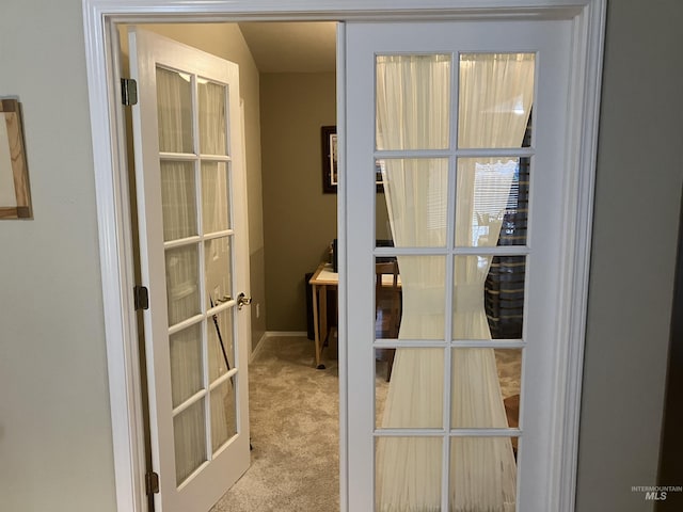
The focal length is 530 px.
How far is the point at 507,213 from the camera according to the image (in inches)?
73.8

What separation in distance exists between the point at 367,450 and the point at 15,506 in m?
1.34

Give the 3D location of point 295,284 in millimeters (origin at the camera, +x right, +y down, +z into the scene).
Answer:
(-429, 262, 4934)

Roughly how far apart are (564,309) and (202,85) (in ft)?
5.65

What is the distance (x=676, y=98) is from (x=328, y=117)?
331 cm

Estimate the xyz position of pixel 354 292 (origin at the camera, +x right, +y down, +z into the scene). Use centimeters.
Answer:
(5, 13, 192)

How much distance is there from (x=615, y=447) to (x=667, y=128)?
1100 mm

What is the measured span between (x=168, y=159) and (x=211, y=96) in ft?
1.45

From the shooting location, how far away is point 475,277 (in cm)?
191

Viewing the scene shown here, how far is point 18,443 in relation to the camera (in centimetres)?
198

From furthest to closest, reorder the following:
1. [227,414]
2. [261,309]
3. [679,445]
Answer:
[261,309], [227,414], [679,445]

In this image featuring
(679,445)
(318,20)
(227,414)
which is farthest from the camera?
(227,414)

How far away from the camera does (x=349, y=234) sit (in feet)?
6.20

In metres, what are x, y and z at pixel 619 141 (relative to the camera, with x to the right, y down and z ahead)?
(0.90, -0.37, 1.73)

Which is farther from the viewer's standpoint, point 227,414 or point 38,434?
point 227,414

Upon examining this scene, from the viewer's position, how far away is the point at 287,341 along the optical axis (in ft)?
15.9

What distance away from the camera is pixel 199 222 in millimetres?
2307

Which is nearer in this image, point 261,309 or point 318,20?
point 318,20

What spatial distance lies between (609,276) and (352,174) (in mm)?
937

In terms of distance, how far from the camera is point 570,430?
188 centimetres

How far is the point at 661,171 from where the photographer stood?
1739 millimetres

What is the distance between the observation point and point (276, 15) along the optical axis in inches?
68.2

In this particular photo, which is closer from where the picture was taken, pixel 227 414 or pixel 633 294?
pixel 633 294
